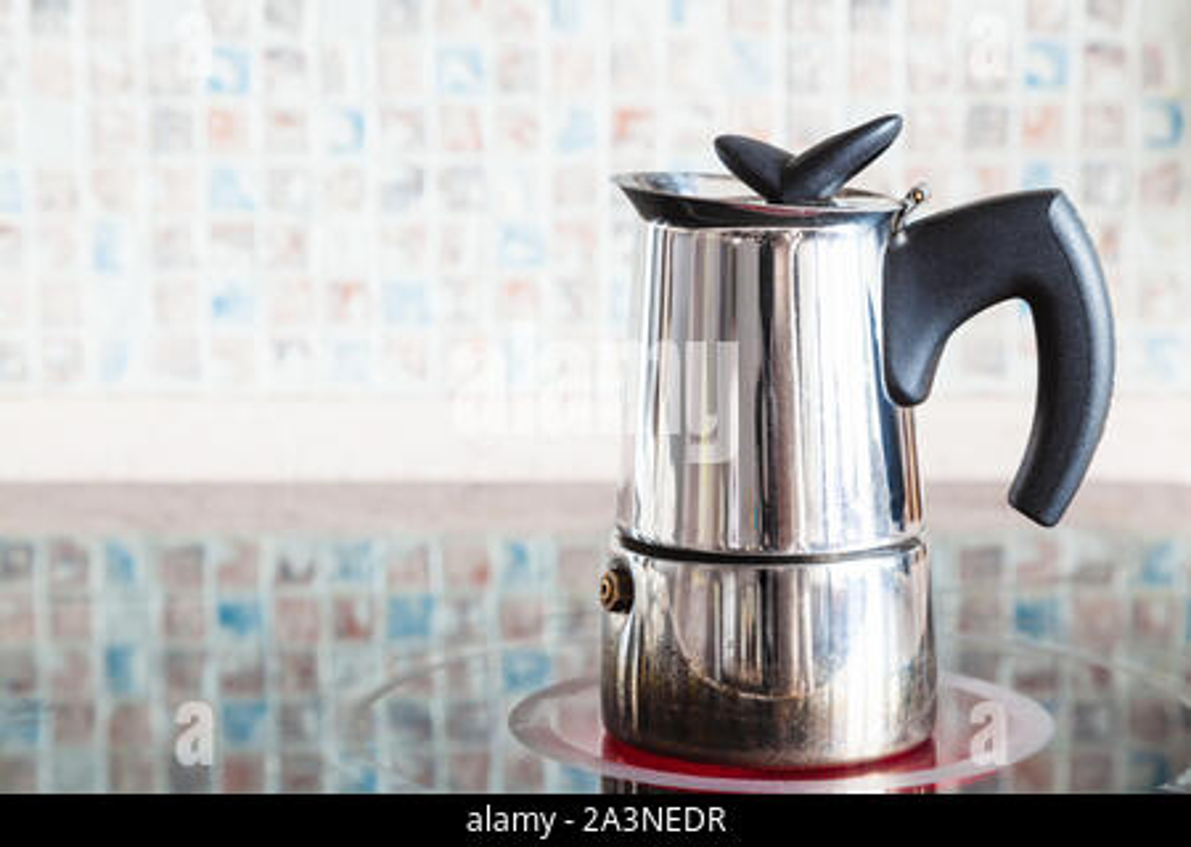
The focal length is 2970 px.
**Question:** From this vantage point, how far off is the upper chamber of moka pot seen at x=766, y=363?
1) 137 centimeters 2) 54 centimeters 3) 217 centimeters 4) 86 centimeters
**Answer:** 4

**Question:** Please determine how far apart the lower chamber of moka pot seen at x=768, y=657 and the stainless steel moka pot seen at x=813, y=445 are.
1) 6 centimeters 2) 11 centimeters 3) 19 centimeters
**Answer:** 1

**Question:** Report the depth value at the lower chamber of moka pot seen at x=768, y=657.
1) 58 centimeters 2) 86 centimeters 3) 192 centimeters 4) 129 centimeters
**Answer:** 2

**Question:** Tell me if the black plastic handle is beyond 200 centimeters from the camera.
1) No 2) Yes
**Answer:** 1

